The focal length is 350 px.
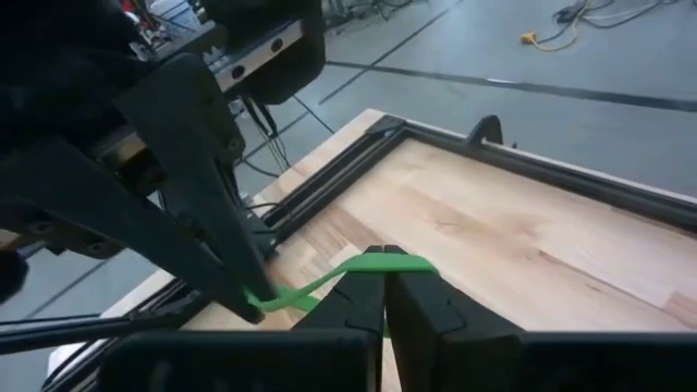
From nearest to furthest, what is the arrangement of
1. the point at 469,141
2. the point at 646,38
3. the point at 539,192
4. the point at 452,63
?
the point at 539,192 < the point at 469,141 < the point at 646,38 < the point at 452,63

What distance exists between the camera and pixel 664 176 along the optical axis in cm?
137.2

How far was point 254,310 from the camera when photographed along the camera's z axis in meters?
0.104

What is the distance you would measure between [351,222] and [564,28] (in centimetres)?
274.5

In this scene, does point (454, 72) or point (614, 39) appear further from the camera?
point (454, 72)

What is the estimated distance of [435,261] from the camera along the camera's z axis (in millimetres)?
443

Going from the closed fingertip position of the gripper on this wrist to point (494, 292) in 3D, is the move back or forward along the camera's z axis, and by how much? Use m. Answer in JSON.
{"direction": "forward", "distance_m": 0.275}

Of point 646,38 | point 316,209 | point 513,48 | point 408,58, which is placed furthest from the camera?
point 408,58

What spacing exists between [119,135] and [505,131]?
6.830 ft

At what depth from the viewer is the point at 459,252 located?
43.9 cm

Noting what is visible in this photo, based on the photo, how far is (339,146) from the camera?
2.395 feet

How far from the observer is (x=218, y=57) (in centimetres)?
13.5

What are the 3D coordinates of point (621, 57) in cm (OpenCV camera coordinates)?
(156.6, -81.3, 202.0)

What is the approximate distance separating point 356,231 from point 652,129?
172.6 centimetres

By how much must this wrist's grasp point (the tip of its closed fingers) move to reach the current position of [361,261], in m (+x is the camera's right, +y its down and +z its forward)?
(-0.008, -0.002, -0.018)

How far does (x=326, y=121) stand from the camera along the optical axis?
2.871 m

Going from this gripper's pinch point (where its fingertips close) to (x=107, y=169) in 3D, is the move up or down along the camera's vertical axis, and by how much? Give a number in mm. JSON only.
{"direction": "up", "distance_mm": 27}

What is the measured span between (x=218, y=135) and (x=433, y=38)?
3.556 metres

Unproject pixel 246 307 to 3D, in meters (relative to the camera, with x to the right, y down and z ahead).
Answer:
(-0.030, 0.032, 0.103)

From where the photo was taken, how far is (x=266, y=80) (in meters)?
0.167

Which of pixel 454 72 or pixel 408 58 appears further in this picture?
pixel 408 58

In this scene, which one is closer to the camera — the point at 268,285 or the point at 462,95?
the point at 268,285

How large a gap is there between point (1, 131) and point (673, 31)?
287.3 cm

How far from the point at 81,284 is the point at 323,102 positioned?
7.631 ft

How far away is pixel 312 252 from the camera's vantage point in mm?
542

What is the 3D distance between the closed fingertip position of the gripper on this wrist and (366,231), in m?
0.422

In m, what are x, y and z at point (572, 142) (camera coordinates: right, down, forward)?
(1.073, -0.270, 1.695)
